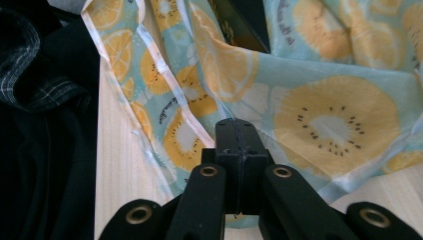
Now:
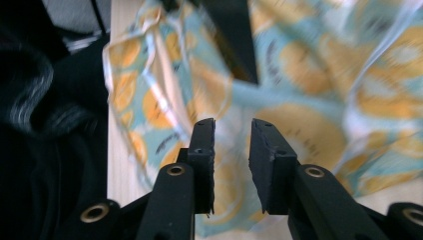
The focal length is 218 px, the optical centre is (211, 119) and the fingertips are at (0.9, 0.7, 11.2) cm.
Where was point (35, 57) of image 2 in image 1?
[19, 21]
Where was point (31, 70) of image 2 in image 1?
[16, 38]
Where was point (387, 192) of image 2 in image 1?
[408, 172]
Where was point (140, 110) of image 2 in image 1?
[139, 75]
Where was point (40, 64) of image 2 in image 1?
[25, 30]
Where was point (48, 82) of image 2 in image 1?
[34, 49]
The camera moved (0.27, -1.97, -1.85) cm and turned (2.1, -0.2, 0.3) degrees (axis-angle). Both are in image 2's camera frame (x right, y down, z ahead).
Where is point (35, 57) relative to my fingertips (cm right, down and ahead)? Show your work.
Same point in image 1: (19, 21)
Lens distortion: small
With the camera's turn undone = (19, 21) rotated by (-2.1, 0.2, -0.3) degrees = (23, 32)
Disparity in y = 32 − 57 = -25 px
Pixels from centre = 32 − 119 = -87 px
Depth = (focal length × move down − pixels from centre × move ahead) ÷ disparity = (218 × (-1.97) − (-87) × (-1.85)) ÷ (-25) = (-429.46 − 160.95) ÷ (-25) = -590.41 ÷ (-25) = 23.6 cm
Right of the camera ≈ -19.3 cm
Down from the camera ≈ -6.8 cm
Offset = (right, down, depth) − fingertips = (-19.3, -6.8, 23.6) − (0.9, 0.7, 11.2) = (-20.2, -7.5, 12.4) cm
Between the fingers? no
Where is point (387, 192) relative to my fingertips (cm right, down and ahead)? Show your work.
Same point in image 1: (408, 172)
Lens distortion: small
With the camera's turn undone = (408, 172) rotated by (-2.1, 0.2, -0.3) degrees = (412, 180)
Disparity in x = 412 − 387 = 25 px
Pixels from centre = 412 − 211 = 201 px
Depth = (focal length × move right − pixels from centre × move ahead) ÷ disparity = (218 × 0.27 − 201 × (-1.85)) ÷ 25 = (58.86 − (-371.85)) ÷ 25 = 430.71 ÷ 25 = 17.2 cm
Right of the camera ≈ 14.1 cm
Down from the camera ≈ 5.8 cm
Offset = (right, down, depth) − fingertips = (14.1, 5.8, 17.2) − (0.9, 0.7, 11.2) = (13.2, 5.1, 6.0) cm
Between the fingers? no
